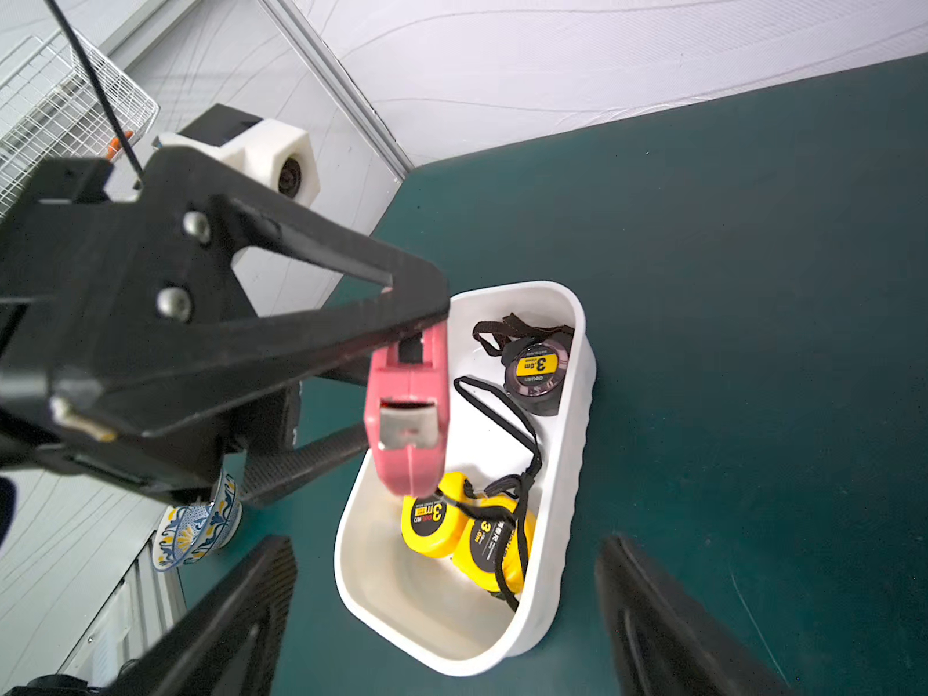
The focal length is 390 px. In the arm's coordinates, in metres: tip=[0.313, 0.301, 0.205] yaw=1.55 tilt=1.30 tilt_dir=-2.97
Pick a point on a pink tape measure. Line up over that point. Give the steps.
Pink tape measure: pixel (405, 415)
Going straight down, the gripper lands at: (641, 671)
Error right in the picture ≈ 0.003 m
Error up in the picture ≈ 0.025 m
Picture right, in the arm's axes = (cos(yaw), sin(yaw)) = (cos(1.55), sin(1.55)) = (0.021, 1.000)
Picture up, in the arm's axes = (-sin(yaw), cos(yaw)) = (-1.000, 0.021)
Move = error right × picture right + error up × picture up = 0.003 × (0.021, 1.000) + 0.025 × (-1.000, 0.021) = (-0.025, 0.004) m
Target = tip + move = (0.313, 0.301) + (-0.025, 0.004) = (0.288, 0.305) m
Distance to move = √((-0.025)² + 0.004²) = 0.025 m
Lined up to begin with (within 0.02 m)? 0.025 ≥ 0.02, so no
